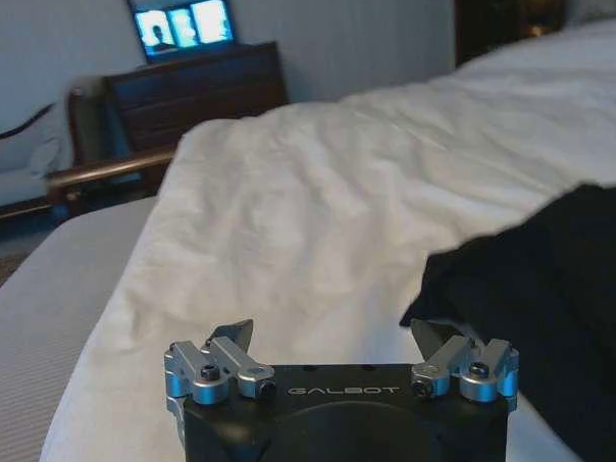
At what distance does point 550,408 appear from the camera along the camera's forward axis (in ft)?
0.640

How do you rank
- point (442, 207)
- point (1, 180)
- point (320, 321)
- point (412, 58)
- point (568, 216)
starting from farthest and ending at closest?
point (412, 58), point (1, 180), point (442, 207), point (568, 216), point (320, 321)

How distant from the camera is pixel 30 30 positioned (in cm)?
274.2

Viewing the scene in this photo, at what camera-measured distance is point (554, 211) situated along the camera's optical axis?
0.363m

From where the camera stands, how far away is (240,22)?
3.000m

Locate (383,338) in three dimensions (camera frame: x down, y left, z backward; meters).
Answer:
(0.074, -0.053, -0.277)

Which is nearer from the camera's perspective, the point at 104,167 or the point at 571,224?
the point at 571,224

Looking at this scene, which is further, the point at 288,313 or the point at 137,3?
the point at 137,3

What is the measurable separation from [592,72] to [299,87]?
100.90 inches

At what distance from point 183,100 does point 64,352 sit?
7.705ft

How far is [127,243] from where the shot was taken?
101.3 centimetres

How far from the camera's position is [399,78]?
3.375 m

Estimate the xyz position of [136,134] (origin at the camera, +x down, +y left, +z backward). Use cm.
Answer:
(-64.9, 115.2, -269.7)

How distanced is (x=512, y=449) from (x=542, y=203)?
0.276m

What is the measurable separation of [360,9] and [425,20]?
0.561 metres

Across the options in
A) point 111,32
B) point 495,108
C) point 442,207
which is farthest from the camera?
point 111,32

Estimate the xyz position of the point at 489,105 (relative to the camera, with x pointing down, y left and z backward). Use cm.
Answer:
(-27.1, -39.1, -86.7)

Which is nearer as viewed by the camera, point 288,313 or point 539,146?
point 288,313

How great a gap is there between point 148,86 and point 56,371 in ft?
7.912

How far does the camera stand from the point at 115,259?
3.074 ft

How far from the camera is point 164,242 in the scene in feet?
1.498

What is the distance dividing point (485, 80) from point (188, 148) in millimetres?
856

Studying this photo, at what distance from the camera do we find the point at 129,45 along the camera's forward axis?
2.893 m
